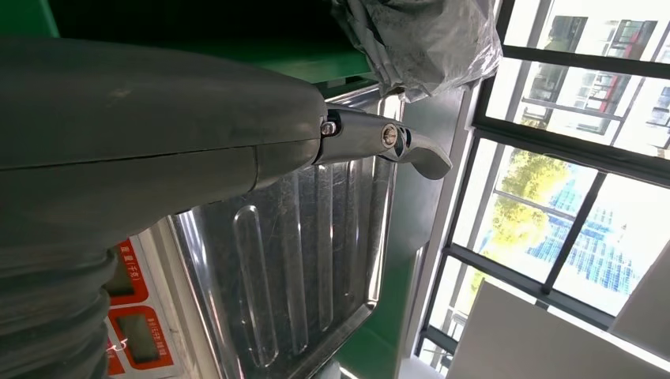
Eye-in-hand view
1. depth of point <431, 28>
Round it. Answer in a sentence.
Point <431, 28> lies at roughly 0.21 meters from the camera.
